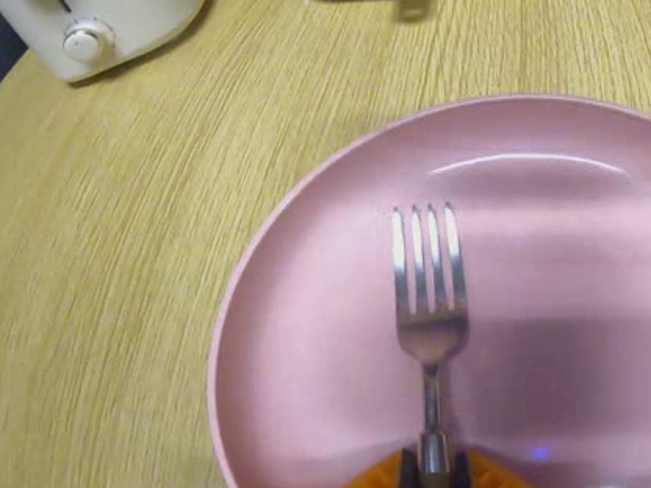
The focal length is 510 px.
Prompt: The fork located at [429, 297] from pixel [240, 346], distance, in mm?
Response: 66

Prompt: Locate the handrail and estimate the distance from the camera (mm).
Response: Not found.

